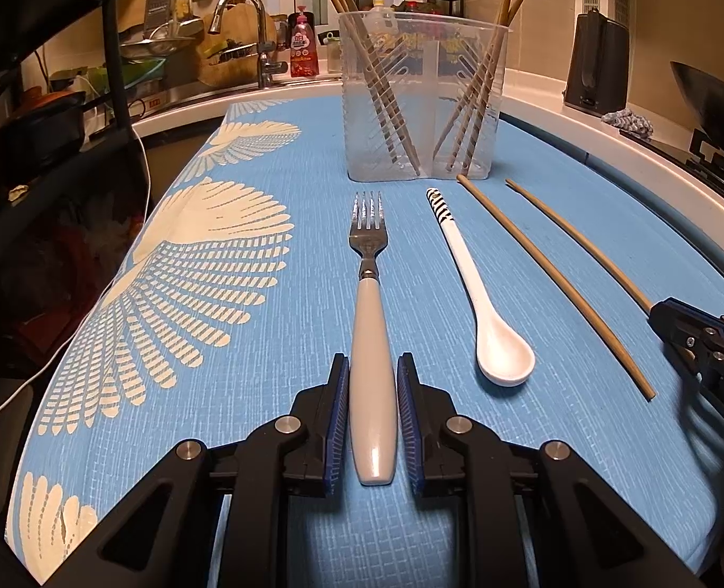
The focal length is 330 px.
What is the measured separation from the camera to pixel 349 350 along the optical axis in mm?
142

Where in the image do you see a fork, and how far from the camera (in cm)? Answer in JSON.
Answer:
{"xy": [370, 339], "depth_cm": 13.5}

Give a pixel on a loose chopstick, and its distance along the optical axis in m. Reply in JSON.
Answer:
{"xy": [555, 276], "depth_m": 0.171}

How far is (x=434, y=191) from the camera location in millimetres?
248

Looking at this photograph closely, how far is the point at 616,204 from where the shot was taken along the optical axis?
0.844 feet

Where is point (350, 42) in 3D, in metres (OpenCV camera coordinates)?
(-0.011, -0.198, 0.200)

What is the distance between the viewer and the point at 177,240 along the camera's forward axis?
0.209 metres

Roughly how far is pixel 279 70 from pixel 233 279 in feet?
3.357

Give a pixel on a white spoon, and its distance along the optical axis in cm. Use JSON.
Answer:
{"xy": [479, 307], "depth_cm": 14.8}

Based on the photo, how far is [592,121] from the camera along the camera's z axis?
0.417 metres

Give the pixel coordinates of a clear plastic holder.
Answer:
[421, 97]

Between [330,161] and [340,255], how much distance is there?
0.175 meters

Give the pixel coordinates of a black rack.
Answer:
(112,44)

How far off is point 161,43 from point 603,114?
1.269 metres

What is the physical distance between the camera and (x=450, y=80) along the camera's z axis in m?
0.226

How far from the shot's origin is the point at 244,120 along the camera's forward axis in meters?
0.509

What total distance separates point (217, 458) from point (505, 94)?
72.6 cm

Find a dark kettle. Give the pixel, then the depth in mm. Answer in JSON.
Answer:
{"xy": [598, 66], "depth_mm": 398}

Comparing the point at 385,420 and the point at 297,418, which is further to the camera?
the point at 385,420

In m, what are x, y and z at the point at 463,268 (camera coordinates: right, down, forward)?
(0.056, -0.014, 0.172)

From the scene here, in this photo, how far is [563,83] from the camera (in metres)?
0.718

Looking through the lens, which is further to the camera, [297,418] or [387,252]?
[387,252]

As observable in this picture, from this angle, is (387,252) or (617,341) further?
(387,252)
